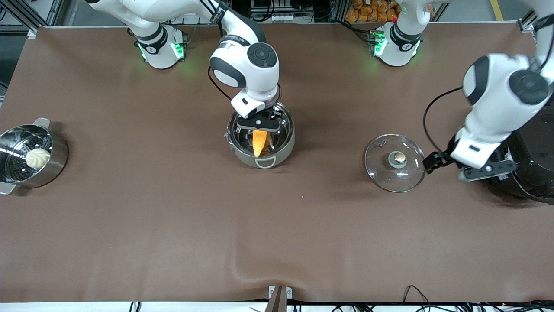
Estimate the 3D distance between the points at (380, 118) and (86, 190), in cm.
118.8
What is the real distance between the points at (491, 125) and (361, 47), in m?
0.854
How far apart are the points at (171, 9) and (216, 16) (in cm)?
10.8
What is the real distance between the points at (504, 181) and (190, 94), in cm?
124.0
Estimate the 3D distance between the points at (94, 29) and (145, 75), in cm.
39.1
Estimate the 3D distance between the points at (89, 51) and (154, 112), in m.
0.475
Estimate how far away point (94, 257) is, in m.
1.005
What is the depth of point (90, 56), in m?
1.312
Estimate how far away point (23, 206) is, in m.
1.077
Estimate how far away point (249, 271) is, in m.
0.966
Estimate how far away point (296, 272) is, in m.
0.963
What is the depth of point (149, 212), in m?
1.061
